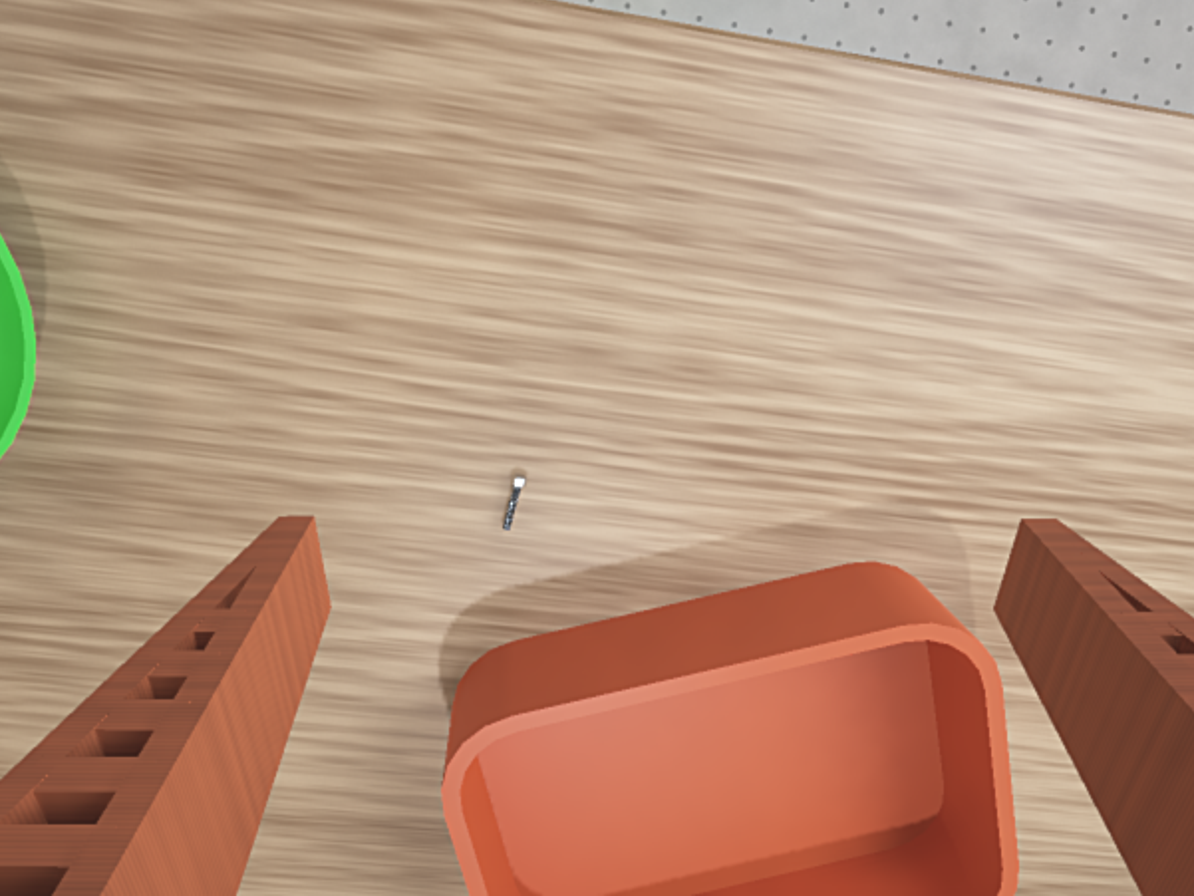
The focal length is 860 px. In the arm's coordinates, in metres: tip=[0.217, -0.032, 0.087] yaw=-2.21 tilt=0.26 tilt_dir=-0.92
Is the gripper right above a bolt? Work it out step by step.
Bolt: at (513, 499)
Where the gripper would land: (576, 333)
Offset right in the image ~ -0.021 m
Offset up in the image ~ -0.056 m
Image right, in the arm's axes = (cos(yaw), sin(yaw)) = (cos(-2.21), sin(-2.21)) = (-0.597, -0.803)
Image up, in the arm's axes = (-sin(yaw), cos(yaw)) = (0.803, -0.597)
Move = offset right * image right + offset up * image up = -0.021 * (-0.597, -0.803) + (-0.056) * (0.803, -0.597) = (-0.032, 0.050) m
Target = tip + move = (0.217, -0.032) + (-0.032, 0.050) = (0.185, 0.018) m
Length of the move = sqrt((-0.032)**2 + 0.050**2) = 0.059 m
Lined up (within 0.02 m)? 0.059 >= 0.02, so no
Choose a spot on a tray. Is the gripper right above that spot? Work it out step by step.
Tray: at (742, 755)
Where the gripper would land: (576, 333)
Offset right in the image ~ 0.063 m
Offset up in the image ~ -0.160 m
Image right, in the arm's axes = (cos(yaw), sin(yaw)) = (cos(-2.21), sin(-2.21)) = (-0.597, -0.803)
Image up, in the arm's axes = (-sin(yaw), cos(yaw)) = (0.803, -0.597)
Move = offset right * image right + offset up * image up = 0.063 * (-0.597, -0.803) + (-0.160) * (0.803, -0.597) = (-0.166, 0.045) m
Target = tip + move = (0.217, -0.032) + (-0.166, 0.045) = (0.051, 0.013) m
Length of the move = sqrt((-0.166)**2 + 0.045**2) = 0.172 m
Lined up (within 0.02 m)? 0.172 >= 0.02, so no
